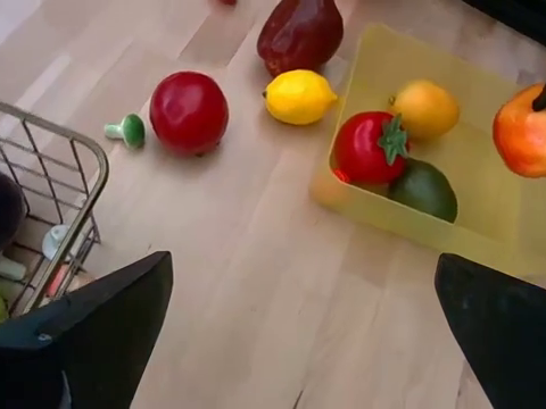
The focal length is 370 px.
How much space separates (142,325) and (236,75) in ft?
1.124

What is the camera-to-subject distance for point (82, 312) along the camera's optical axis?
6.7 centimetres

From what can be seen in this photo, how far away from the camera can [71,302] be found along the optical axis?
0.070 m

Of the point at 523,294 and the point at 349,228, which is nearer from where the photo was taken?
the point at 523,294

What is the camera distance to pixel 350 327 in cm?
32.9

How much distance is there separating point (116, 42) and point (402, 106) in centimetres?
29.6

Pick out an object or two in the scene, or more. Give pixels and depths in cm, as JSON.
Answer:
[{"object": "orange-yellow fruit", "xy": [425, 108], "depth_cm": 37.1}, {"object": "lemon", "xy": [300, 96], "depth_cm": 34.7}, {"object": "red apple", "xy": [189, 109], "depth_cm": 30.1}, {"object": "yellow tray", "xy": [534, 228], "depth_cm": 39.6}]

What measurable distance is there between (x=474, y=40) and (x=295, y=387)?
50.0 cm

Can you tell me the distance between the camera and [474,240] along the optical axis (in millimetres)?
325

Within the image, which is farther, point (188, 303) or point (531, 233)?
point (531, 233)

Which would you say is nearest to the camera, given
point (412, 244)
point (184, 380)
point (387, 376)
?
point (184, 380)

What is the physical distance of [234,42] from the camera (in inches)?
15.90

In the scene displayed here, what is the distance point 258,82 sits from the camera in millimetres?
394

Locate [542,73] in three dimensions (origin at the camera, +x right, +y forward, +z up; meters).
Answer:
(0.374, 0.518, 0.183)

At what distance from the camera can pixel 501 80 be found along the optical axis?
1.291 ft

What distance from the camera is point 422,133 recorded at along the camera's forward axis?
1.287ft

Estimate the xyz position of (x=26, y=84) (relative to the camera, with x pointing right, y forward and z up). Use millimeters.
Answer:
(-227, 331, 110)
